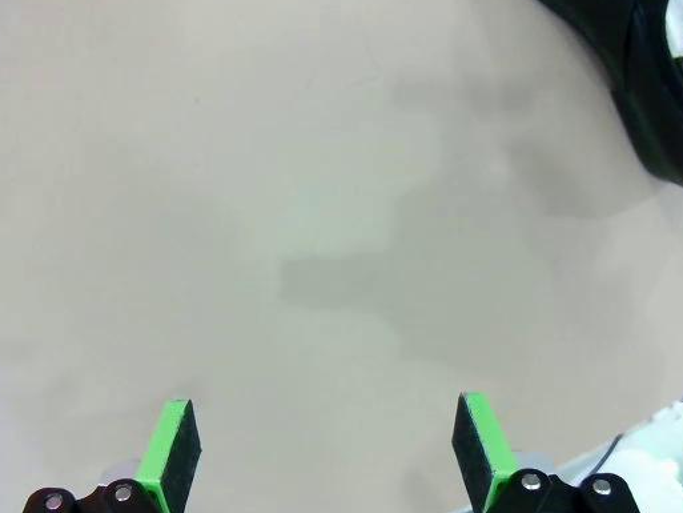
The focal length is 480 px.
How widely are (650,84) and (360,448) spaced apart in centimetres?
29.1

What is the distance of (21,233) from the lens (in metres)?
0.30

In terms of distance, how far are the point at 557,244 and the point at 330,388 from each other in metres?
0.17

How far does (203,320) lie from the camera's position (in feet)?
1.01

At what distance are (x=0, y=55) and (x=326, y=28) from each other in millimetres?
249

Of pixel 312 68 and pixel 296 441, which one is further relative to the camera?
pixel 296 441

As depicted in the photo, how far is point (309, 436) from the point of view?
12.54 inches

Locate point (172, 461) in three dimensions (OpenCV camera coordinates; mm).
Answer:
(-38, 47, 100)

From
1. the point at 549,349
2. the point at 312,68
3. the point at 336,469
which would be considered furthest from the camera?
the point at 336,469

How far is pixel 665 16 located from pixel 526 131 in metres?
0.12

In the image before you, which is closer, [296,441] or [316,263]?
[316,263]

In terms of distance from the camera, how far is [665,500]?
0.36 metres

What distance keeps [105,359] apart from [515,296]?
11.26 inches

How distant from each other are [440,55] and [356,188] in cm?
9.7

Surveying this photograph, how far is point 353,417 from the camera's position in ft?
1.03

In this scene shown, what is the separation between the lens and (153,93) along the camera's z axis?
28.2 centimetres

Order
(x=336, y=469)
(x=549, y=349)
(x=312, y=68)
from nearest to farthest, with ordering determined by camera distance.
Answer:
(x=312, y=68), (x=549, y=349), (x=336, y=469)

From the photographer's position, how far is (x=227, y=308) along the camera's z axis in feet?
1.00

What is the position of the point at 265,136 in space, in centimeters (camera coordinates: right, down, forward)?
(-4.5, -7.3, 28.5)

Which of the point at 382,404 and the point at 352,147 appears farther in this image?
the point at 382,404

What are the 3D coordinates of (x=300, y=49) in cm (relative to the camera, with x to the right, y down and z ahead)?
(-2.4, -12.5, 27.5)

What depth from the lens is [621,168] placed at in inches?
10.90

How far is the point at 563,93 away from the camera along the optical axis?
0.27 metres
